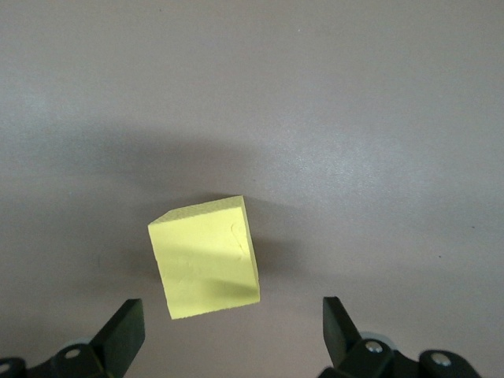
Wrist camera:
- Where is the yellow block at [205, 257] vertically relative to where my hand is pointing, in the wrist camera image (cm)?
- 1.6 cm up
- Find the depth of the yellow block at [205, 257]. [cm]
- 18.8 cm
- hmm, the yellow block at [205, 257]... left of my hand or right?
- Left
